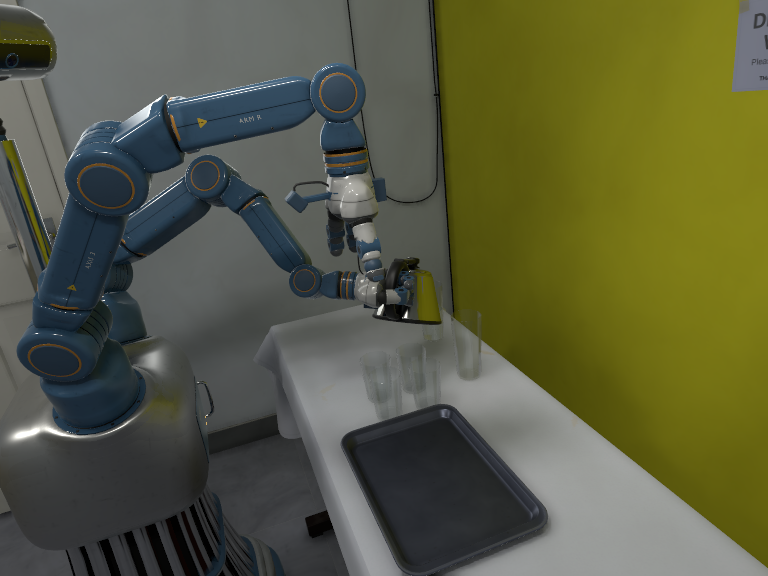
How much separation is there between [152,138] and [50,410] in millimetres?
597

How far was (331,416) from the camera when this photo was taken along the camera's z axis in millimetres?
1091

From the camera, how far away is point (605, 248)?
140.2 centimetres

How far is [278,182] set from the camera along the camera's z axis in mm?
1994

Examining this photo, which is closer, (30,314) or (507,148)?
(507,148)

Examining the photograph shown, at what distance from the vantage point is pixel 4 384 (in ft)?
6.21

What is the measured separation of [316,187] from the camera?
2049 millimetres

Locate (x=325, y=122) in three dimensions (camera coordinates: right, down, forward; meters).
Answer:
(-0.074, -0.208, 0.668)

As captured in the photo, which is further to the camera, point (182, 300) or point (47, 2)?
point (182, 300)

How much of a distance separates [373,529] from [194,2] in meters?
1.70

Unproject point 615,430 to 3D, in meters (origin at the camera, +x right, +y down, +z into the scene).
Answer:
(0.667, 0.410, 1.530)

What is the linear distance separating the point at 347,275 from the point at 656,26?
82.7 cm

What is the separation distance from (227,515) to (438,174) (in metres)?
1.54

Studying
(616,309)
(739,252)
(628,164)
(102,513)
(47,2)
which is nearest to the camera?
(102,513)

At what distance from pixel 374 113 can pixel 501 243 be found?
0.70 metres

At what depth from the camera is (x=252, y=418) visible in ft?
7.43

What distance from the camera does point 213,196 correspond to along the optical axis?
3.650ft

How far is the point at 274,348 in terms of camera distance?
151.4 cm

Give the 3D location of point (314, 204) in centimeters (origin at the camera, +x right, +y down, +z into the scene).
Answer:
(-27.0, -32.5, 206.7)

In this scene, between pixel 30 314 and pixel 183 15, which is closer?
pixel 183 15

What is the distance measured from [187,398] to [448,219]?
148.9 cm

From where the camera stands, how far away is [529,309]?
1.82m

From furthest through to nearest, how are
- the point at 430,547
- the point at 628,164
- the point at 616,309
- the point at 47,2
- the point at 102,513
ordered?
the point at 47,2 > the point at 616,309 > the point at 628,164 > the point at 102,513 > the point at 430,547
